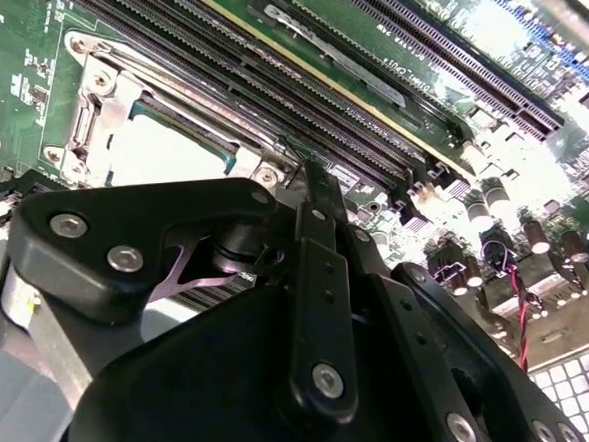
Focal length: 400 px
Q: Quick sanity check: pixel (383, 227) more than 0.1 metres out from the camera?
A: Yes.
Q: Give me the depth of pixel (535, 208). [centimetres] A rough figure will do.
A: 16 centimetres.
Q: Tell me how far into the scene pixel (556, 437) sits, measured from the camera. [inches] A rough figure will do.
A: 3 inches.
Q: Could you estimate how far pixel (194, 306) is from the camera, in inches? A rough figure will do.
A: 9 inches.
